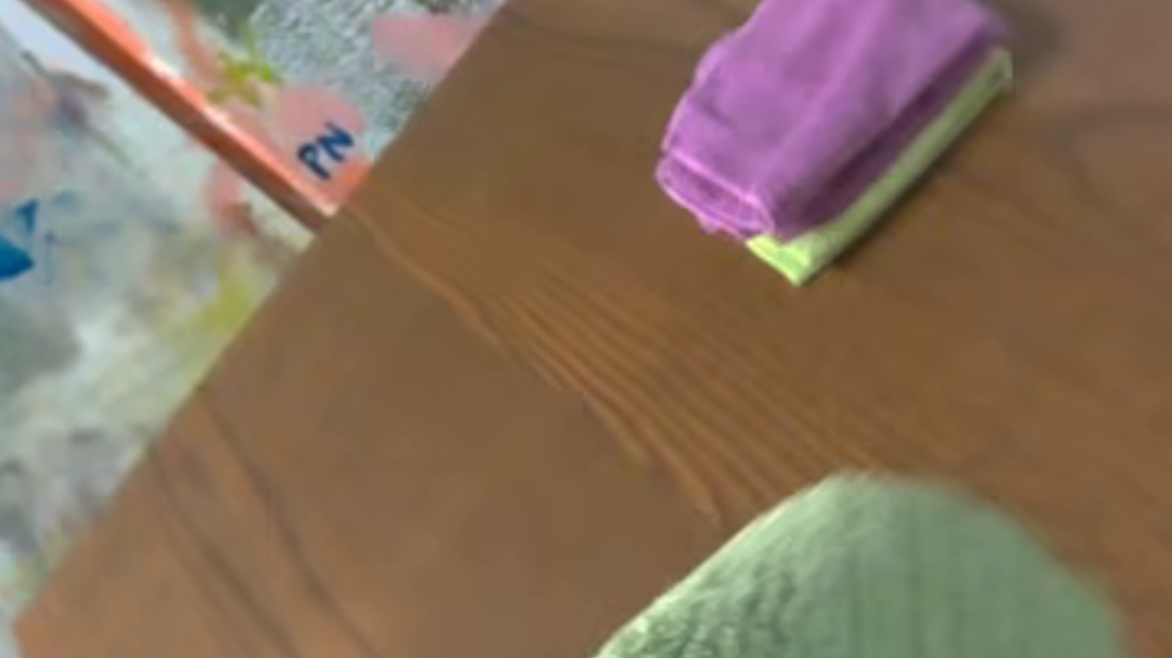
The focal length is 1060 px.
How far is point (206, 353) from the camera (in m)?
1.17
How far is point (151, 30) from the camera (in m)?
1.00
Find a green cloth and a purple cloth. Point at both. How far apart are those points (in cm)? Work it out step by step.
Green cloth: pixel (802, 255), depth ≈ 54.6 cm
Purple cloth: pixel (825, 83), depth ≈ 51.4 cm
Difference in the image plane ≈ 7.9 cm
Depth difference = 54.6 − 51.4 = 3.2 cm
Straight-line distance = √(difference in the image plane² + depth difference²) = √(7.9² + 3.2²) = 8.5 cm
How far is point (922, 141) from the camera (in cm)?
52.2
